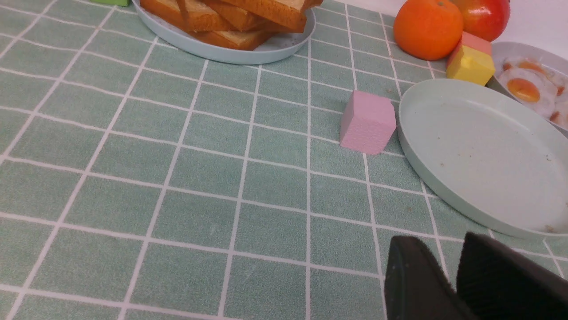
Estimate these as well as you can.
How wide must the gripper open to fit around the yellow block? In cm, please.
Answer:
About 4.3 centimetres.
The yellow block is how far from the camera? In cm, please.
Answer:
About 40.7 centimetres.
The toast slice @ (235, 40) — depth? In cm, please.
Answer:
About 35.1 centimetres.
